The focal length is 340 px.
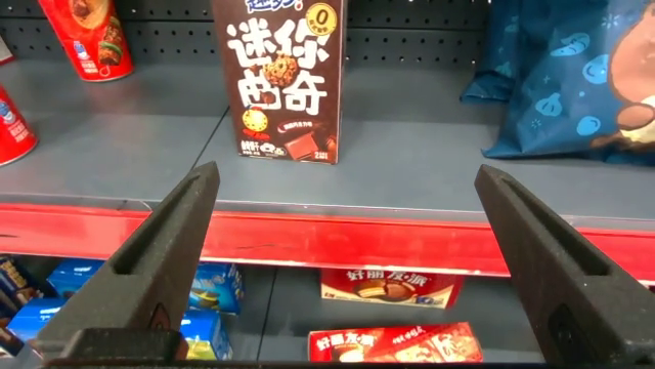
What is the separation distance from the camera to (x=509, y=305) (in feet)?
2.191

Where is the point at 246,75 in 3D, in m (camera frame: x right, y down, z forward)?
(-0.061, -0.086, 0.269)

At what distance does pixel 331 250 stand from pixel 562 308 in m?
0.197

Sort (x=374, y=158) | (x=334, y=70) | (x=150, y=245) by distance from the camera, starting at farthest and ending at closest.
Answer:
(x=374, y=158)
(x=334, y=70)
(x=150, y=245)

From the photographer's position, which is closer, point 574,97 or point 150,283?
point 150,283

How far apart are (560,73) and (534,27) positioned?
0.061 meters

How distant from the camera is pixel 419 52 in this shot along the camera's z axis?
490mm

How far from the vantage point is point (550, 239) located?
0.085m

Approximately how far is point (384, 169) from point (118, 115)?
30.2 cm

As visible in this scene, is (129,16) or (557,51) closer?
(557,51)

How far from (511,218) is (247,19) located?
22.8 centimetres

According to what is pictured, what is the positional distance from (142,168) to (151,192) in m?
0.039

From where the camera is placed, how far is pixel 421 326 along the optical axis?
0.529 meters

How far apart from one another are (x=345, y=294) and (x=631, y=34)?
585 mm

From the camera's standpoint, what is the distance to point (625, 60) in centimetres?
25.0

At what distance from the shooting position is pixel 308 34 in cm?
24.5

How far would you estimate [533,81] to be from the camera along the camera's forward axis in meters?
0.297

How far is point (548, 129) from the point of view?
28.5 centimetres

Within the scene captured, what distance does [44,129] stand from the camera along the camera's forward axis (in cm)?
35.0

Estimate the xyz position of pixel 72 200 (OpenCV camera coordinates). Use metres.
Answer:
(-0.203, 0.015, 0.270)

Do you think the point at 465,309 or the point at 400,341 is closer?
the point at 400,341

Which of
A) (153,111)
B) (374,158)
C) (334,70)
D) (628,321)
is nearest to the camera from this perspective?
(628,321)

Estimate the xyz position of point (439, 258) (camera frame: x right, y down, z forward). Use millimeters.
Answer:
(92, 60, 261)
